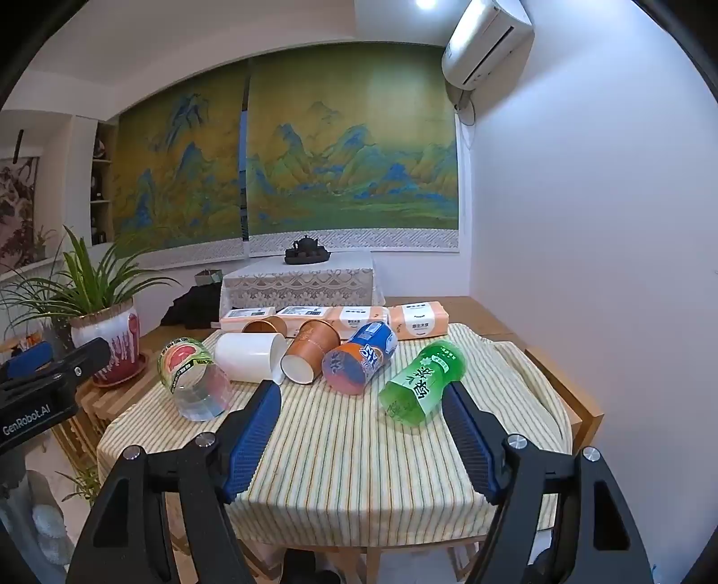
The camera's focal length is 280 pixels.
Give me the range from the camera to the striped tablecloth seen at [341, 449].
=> It's about 26.4 cm away.
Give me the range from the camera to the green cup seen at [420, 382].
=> It's about 28.6 cm away.
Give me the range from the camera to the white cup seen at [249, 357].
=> It's about 34.9 cm away.
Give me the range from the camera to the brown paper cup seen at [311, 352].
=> It's about 37.9 cm away.
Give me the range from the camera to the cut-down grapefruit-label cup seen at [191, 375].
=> It's about 26.8 cm away.
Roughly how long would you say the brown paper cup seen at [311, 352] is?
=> Maybe 10.4 cm.
